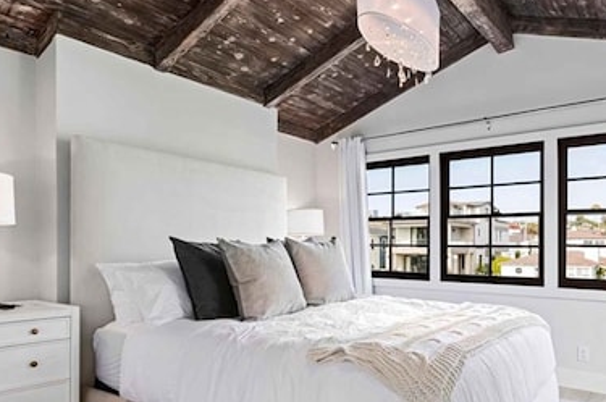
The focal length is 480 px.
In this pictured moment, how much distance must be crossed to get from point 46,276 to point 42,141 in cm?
87

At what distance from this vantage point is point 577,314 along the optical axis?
12.2 feet

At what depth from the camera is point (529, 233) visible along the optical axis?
4.09 meters

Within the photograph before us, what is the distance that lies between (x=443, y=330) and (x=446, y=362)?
18.8 inches

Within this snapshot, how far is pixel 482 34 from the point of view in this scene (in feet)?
13.8

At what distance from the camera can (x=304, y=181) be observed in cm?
540

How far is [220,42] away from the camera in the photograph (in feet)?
12.6

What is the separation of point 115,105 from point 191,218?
92cm

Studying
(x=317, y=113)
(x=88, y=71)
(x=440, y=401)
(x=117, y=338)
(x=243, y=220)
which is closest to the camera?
(x=440, y=401)

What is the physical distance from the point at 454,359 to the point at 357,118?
379 cm

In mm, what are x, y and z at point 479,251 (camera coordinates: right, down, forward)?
(1620, 467, 4354)

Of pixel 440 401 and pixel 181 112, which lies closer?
pixel 440 401

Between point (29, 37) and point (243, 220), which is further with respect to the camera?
point (243, 220)

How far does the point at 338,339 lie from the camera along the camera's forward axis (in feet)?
6.49

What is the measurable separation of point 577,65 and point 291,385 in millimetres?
3564

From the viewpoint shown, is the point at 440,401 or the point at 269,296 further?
the point at 269,296

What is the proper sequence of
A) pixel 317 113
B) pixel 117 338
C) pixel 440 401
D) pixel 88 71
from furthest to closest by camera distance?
pixel 317 113 > pixel 88 71 > pixel 117 338 > pixel 440 401

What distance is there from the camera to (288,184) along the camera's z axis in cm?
520

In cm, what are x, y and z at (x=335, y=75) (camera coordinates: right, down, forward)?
(31, -114, 462)

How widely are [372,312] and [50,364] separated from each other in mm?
1785

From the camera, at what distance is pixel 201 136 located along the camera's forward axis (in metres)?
4.02

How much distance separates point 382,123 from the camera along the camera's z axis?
16.6 feet

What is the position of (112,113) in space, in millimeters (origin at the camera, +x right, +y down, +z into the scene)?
(-1296, -579, 3438)
